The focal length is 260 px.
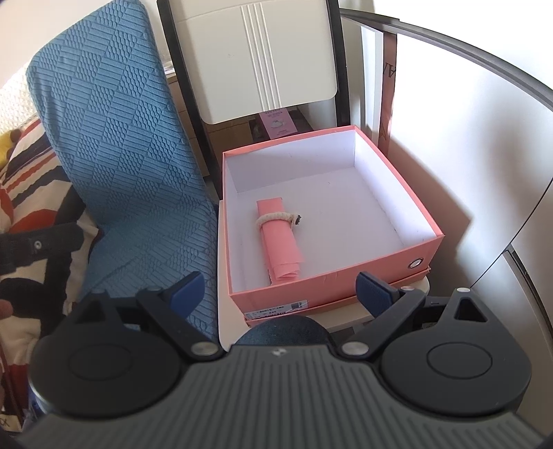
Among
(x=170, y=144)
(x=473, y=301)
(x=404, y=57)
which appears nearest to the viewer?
(x=473, y=301)

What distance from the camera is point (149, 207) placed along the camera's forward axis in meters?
0.606

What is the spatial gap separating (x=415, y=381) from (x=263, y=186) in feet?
1.860

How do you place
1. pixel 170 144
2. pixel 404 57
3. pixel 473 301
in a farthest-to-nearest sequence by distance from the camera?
pixel 170 144 → pixel 404 57 → pixel 473 301

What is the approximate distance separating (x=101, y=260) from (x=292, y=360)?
66.8 cm

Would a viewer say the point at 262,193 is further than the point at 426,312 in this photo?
Yes

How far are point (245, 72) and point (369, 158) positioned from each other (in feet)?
1.042

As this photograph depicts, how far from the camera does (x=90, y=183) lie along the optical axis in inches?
20.21

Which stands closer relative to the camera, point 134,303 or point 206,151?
point 134,303

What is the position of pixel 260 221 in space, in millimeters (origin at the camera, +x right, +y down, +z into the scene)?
(-34, -1, 487)

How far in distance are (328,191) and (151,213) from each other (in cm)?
45.5

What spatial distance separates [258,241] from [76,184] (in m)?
0.500

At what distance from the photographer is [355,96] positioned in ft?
1.857

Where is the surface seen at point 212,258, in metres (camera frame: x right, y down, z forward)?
(-0.132, 0.075, 0.500)

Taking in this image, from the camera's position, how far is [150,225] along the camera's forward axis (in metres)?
0.592

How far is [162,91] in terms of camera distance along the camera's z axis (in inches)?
17.03

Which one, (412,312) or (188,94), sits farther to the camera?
(188,94)

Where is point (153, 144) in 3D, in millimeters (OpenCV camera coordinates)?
(-277, -174, 503)

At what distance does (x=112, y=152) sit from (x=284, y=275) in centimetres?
47.5

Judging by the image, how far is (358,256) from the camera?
442mm

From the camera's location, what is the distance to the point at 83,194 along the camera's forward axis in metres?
0.522

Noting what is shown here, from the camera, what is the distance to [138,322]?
7.7 cm

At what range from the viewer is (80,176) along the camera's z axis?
49.3 centimetres
